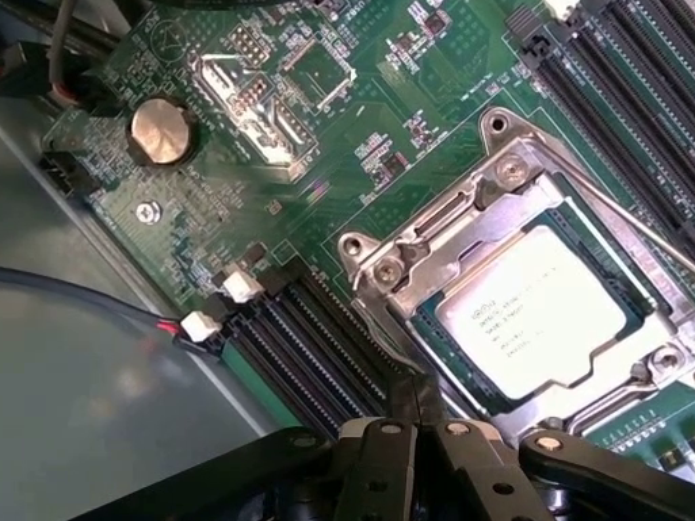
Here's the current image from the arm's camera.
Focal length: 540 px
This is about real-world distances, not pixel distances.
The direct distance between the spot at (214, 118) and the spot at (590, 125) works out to 11.0 centimetres.
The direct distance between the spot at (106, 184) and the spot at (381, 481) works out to 14.0 centimetres.
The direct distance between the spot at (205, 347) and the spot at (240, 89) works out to 8.2 centimetres.
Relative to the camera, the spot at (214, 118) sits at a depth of 16.6 centimetres.
